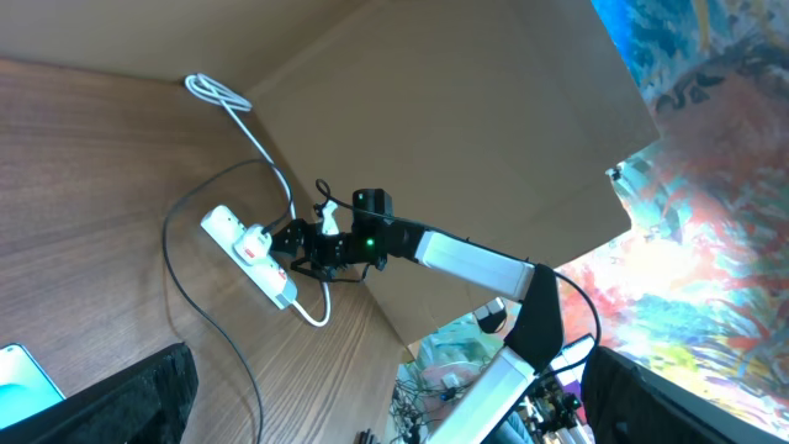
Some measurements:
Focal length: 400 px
The phone @ [31, 394]: still ahead of the fingertips after they advance 10 cm in the direction they face? Return a boolean.
True
Say the move that gets the fingers lined up with the phone @ [31, 394]. Use cm.
30 cm left and 20 cm down.
